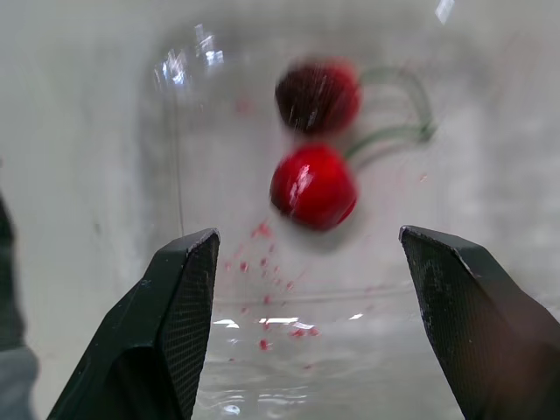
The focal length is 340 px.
the red cherry located at [313, 192] real width ... 3.4 centimetres.
